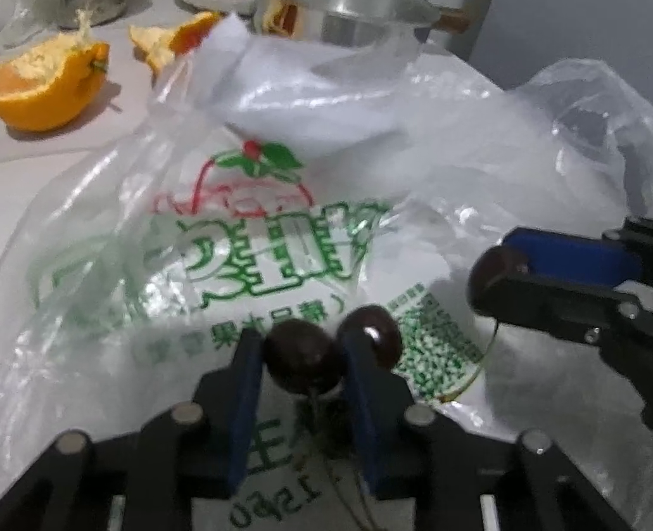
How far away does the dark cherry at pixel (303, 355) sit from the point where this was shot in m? Depth: 0.117 metres.
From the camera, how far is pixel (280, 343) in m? Roughly 0.119 metres from the viewpoint.
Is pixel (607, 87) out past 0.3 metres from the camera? no
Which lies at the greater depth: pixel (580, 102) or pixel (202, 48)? It's pixel (580, 102).
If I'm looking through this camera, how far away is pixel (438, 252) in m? I'd say 0.202 metres.
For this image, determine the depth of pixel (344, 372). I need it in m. It's 0.120 metres away.
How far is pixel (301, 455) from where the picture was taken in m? Approximately 0.132 metres.
